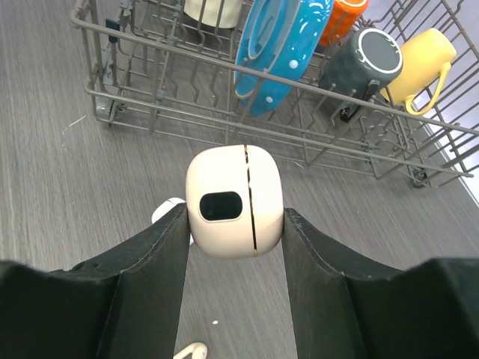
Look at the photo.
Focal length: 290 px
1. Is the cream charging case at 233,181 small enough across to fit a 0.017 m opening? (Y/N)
N
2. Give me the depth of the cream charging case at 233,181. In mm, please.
Depth: 128 mm.
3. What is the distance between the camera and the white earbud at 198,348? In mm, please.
Approximately 272 mm.
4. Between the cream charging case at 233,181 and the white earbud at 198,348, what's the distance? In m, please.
The distance is about 0.216 m.
